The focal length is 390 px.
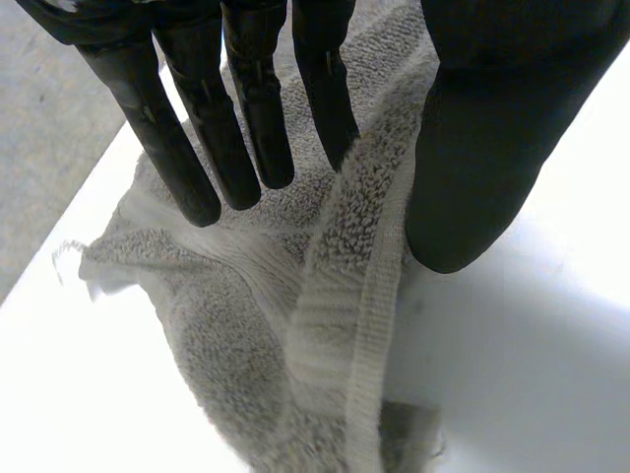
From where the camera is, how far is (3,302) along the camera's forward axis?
53.8 cm

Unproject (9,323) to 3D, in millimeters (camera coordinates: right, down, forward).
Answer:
(-393, 107, 490)

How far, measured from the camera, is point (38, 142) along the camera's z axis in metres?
0.539

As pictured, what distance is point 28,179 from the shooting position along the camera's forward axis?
541 millimetres

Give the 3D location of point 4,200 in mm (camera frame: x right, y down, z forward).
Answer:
(-432, -54, 531)

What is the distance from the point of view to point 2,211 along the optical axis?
1.746ft

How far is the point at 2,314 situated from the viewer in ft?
1.691

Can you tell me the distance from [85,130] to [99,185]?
98mm

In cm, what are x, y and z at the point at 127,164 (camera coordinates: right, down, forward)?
(-25.5, -10.3, 52.1)

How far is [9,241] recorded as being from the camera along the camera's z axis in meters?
0.545

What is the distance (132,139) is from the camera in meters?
0.550

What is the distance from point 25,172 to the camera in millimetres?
537

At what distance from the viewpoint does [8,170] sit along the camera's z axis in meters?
0.525
